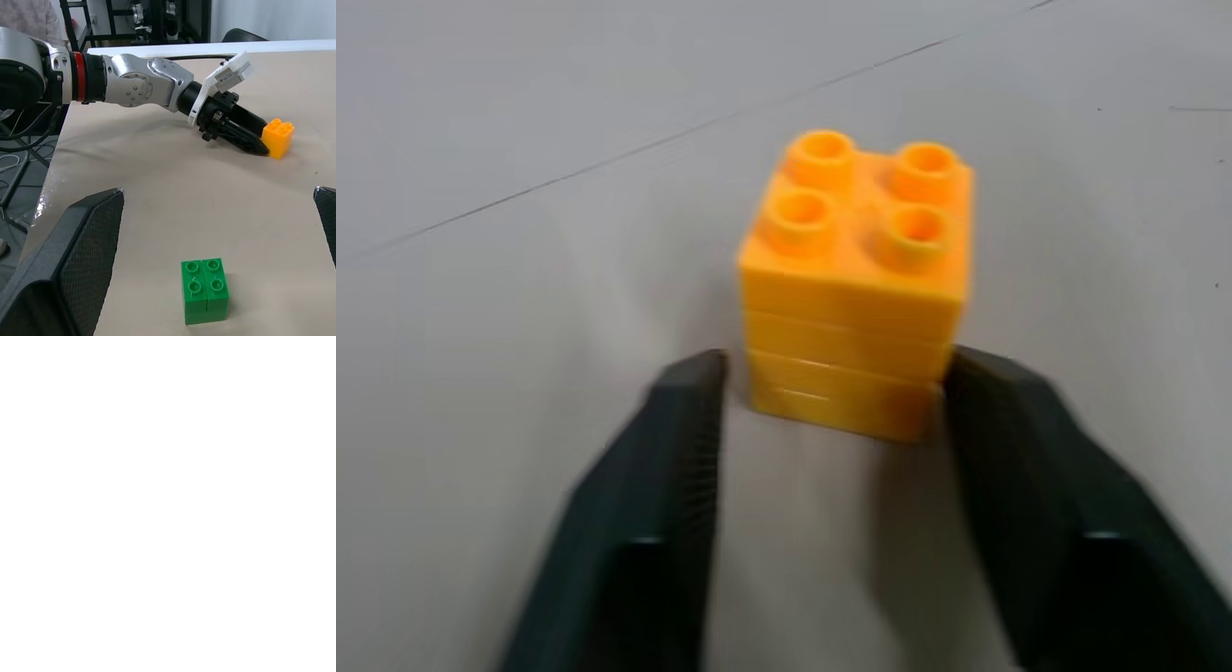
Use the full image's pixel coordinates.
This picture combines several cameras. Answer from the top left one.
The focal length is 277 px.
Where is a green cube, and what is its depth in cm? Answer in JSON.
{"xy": [205, 289], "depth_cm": 19.6}
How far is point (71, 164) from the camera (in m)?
0.350
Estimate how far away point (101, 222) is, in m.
0.079
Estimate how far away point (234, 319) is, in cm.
21.2
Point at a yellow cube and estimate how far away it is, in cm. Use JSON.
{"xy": [278, 139], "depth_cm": 34.7}
